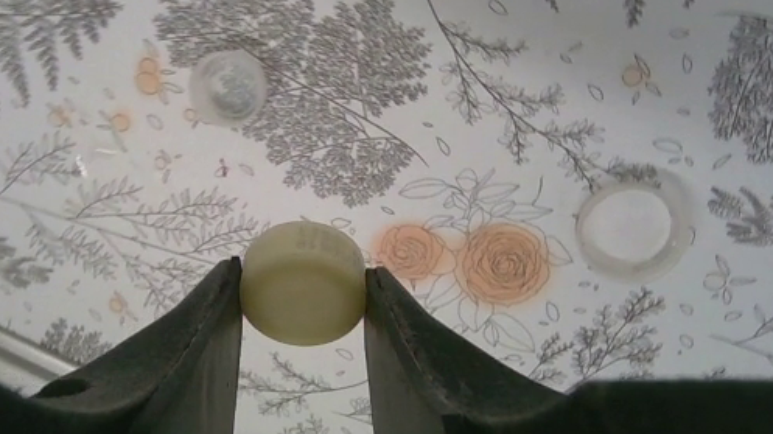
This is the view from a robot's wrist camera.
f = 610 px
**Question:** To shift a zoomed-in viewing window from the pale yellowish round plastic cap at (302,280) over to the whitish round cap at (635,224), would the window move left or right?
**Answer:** Right

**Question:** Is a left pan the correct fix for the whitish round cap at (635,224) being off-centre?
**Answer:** No

